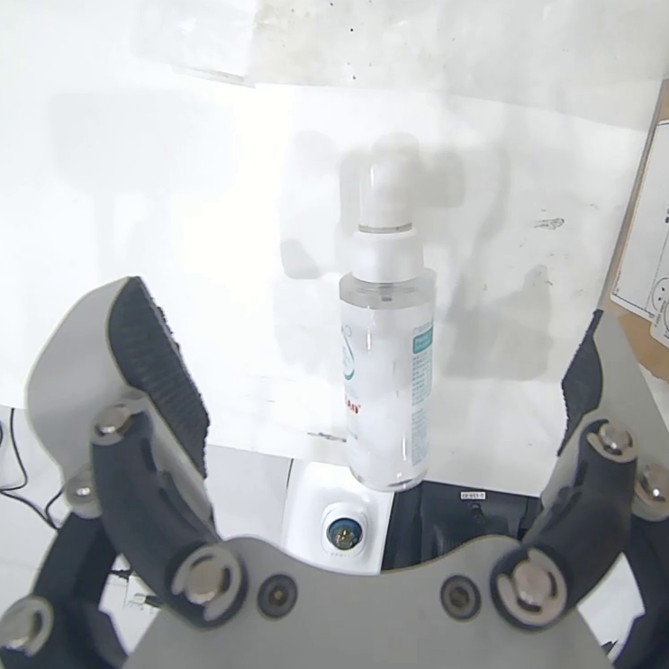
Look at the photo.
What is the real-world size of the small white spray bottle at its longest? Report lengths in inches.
5.9
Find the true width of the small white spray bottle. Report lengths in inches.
1.4
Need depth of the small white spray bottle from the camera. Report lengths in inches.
6.6
